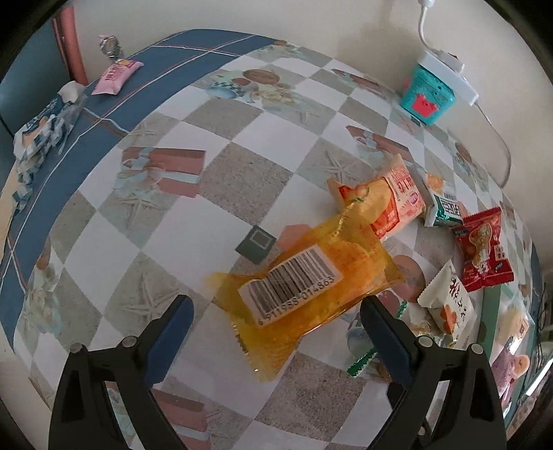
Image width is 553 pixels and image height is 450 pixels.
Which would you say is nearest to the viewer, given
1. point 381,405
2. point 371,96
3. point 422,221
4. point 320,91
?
point 381,405

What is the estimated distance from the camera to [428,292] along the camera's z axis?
0.149 m

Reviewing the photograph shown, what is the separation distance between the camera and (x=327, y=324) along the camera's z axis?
14.0 centimetres

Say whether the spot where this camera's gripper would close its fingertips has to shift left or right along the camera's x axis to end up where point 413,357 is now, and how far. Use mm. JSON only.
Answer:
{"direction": "right", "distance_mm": 53}

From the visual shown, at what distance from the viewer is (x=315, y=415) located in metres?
0.113

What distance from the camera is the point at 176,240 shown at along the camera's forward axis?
0.470ft

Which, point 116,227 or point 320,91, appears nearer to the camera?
point 116,227

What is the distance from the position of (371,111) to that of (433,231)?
18.4cm

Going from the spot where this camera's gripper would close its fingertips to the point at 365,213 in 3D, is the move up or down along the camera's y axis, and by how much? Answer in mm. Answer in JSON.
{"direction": "up", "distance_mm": 52}

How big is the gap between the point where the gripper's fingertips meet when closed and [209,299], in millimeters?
45

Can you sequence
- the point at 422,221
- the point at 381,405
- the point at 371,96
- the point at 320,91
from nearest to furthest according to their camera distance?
the point at 381,405, the point at 422,221, the point at 320,91, the point at 371,96

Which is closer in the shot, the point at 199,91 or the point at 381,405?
the point at 381,405

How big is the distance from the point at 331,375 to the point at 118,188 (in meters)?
0.232

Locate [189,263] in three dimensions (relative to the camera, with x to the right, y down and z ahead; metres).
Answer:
(-0.060, 0.018, 0.139)

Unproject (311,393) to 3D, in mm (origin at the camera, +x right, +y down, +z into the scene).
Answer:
(25, 110, 120)

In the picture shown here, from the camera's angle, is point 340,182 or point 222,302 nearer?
point 222,302

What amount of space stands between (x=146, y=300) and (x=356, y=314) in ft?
0.502

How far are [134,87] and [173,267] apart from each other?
0.937 feet

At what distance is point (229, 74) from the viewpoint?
0.737 ft

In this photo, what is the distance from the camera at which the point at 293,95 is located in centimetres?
22.2

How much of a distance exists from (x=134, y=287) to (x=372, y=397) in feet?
0.661

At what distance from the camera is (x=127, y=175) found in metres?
0.154

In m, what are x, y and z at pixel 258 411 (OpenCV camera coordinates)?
(-0.012, 0.120, 0.110)

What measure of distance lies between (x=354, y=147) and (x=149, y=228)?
212 mm

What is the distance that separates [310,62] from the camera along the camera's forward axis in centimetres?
27.1

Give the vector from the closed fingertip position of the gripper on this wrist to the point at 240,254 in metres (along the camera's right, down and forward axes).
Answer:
(-0.024, -0.023, 0.017)

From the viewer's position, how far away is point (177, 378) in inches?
4.35
